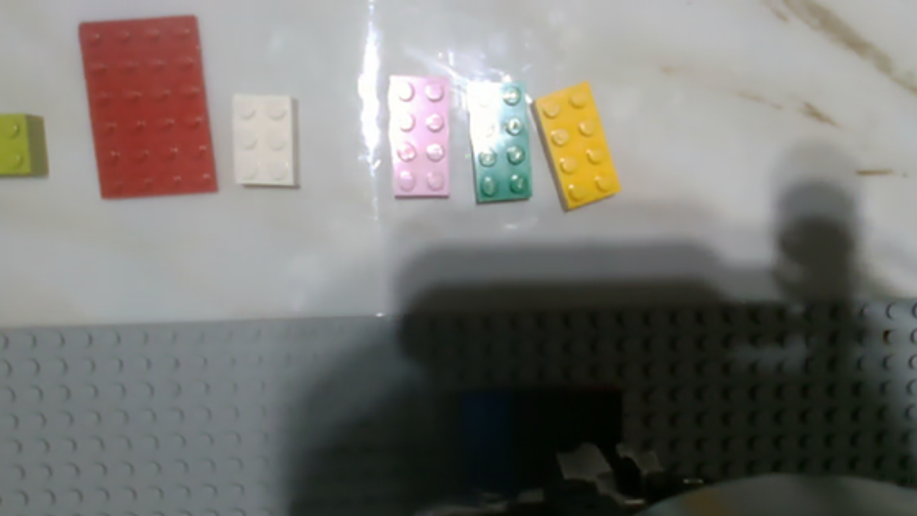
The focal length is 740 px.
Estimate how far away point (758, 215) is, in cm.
22.1
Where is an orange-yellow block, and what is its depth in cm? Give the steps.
Pixel: (565, 108)
Endpoints: (558, 90), (593, 199)
Size in pixels = sqrt((593 - 558)^2 + (199 - 90)^2) = 114 px
Real size ≈ 3.2 cm
Depth = focal length * real size / size in pixels = 740 * 3.2 / 114 = 20.8 cm
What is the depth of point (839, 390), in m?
0.23
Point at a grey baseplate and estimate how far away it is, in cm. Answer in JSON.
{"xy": [176, 456], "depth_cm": 22.3}
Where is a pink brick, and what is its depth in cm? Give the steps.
Pixel: (420, 95)
Endpoints: (420, 77), (420, 195)
Size in pixels = 195 - 77 = 118 px
Real size ≈ 3.2 cm
Depth = focal length * real size / size in pixels = 740 * 3.2 / 118 = 20.1 cm
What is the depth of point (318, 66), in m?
0.21
